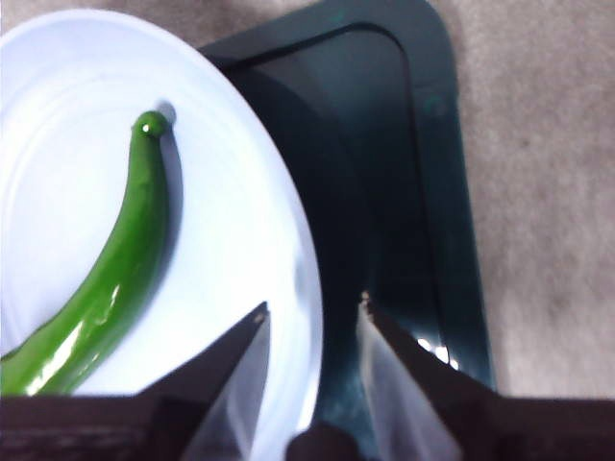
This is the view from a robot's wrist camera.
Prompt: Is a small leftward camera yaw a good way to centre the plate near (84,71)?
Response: yes

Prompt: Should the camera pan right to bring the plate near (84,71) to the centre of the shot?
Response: no

